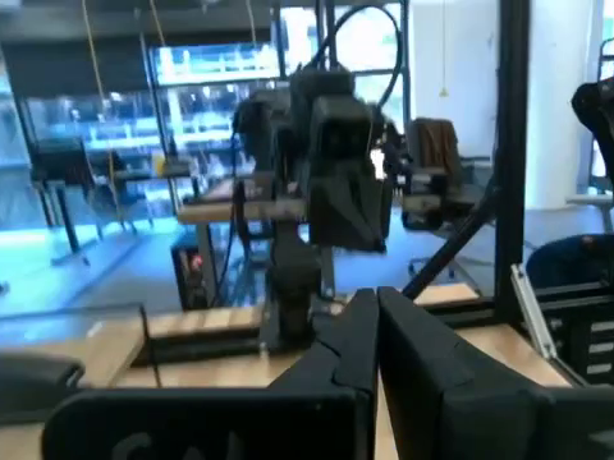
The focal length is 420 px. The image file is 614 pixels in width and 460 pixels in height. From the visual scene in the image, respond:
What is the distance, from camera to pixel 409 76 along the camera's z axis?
3.776 meters

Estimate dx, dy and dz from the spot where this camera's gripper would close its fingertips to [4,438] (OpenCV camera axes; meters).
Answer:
(-0.246, 0.138, 0.217)

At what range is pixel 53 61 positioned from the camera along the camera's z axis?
3621 millimetres

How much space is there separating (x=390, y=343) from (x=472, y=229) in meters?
0.607

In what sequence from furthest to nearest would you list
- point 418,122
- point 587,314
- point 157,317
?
point 418,122 → point 157,317 → point 587,314

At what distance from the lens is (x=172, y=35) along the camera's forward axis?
141.43 inches

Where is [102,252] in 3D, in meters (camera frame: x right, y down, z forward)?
(-1.863, 0.208, 3.921)

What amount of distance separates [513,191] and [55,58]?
4.088m

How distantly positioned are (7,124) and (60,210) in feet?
2.714

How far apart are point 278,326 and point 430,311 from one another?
270 mm

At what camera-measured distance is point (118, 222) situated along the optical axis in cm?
394.6

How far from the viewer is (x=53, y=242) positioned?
3.964 metres

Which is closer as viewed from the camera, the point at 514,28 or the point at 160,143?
the point at 514,28

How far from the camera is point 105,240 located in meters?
4.278

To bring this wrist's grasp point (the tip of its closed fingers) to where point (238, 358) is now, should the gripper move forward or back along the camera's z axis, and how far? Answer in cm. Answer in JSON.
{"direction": "forward", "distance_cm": 56.5}

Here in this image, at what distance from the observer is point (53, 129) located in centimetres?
372.2

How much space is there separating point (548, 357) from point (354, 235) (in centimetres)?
45.3

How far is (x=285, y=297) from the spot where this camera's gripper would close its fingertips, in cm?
57.0

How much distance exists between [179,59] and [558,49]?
3495 mm

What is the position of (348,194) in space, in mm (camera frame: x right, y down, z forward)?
(34, -28, 329)

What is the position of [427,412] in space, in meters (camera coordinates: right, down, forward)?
(0.019, 0.028, 0.063)

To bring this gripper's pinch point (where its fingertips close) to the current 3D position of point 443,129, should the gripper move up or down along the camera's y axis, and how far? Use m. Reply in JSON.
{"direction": "up", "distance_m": 0.720}

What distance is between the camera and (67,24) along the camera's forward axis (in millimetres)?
3570

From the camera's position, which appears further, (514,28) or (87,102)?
(87,102)

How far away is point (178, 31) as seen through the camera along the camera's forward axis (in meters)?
3.586

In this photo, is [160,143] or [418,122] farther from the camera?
[160,143]

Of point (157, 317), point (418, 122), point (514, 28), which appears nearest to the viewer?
point (514, 28)
